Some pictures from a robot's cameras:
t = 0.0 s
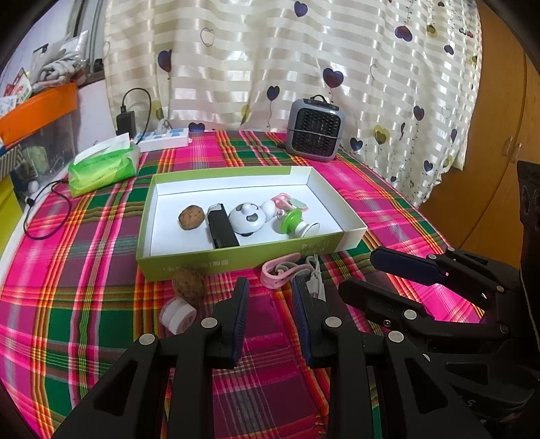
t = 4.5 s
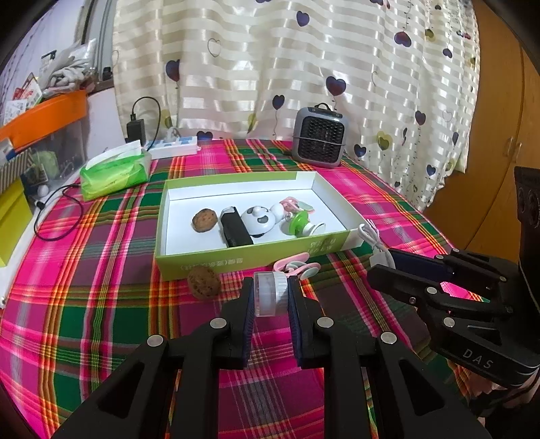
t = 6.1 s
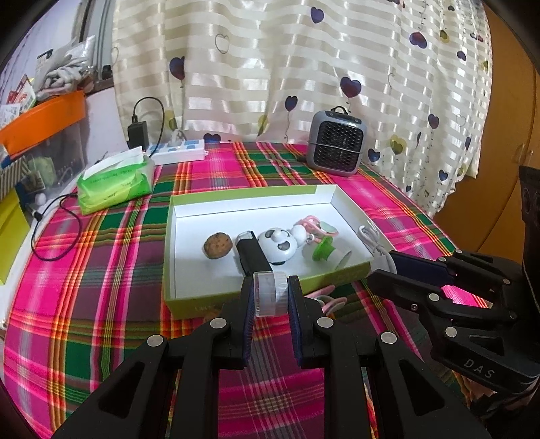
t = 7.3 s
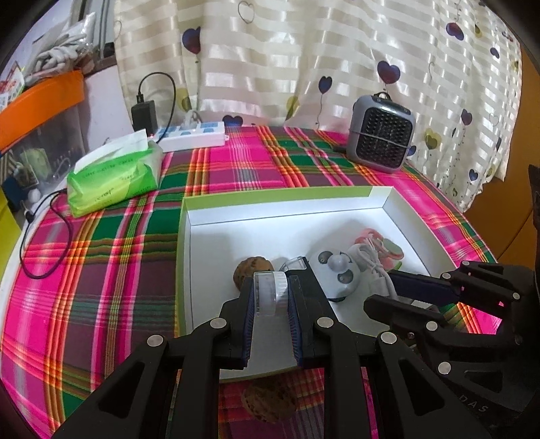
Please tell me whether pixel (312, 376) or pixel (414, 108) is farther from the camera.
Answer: pixel (414, 108)
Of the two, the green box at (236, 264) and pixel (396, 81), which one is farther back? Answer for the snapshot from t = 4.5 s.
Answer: pixel (396, 81)
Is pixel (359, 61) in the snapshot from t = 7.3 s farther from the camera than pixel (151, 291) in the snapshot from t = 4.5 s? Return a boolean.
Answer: true
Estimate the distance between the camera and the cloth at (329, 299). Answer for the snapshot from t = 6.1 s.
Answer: around 7.1 inches
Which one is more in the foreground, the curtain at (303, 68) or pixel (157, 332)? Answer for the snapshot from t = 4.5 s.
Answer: pixel (157, 332)
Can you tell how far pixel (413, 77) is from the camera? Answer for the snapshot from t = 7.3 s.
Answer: around 12.8 inches
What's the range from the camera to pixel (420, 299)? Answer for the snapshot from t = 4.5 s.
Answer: around 3.7 inches
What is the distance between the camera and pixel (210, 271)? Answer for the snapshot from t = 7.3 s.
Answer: around 6.4 inches
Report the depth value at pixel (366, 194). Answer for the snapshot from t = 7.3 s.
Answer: around 8.7 inches
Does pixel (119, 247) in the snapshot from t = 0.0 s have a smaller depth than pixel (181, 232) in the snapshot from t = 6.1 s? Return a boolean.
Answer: true
